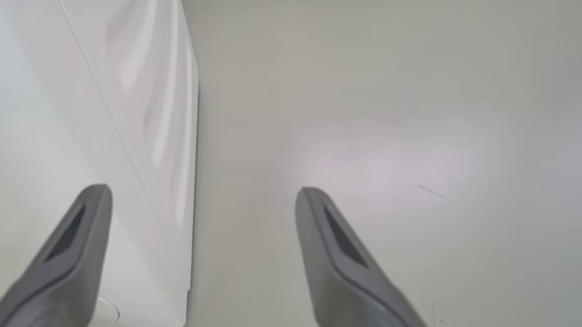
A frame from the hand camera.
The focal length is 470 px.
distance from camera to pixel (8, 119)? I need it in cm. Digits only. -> 22
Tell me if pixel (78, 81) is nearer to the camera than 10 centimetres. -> Nope
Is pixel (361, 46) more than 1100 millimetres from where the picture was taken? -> Nope
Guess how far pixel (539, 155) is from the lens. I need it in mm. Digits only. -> 591
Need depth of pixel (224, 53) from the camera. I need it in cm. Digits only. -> 78
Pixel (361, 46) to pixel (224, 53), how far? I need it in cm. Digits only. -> 22
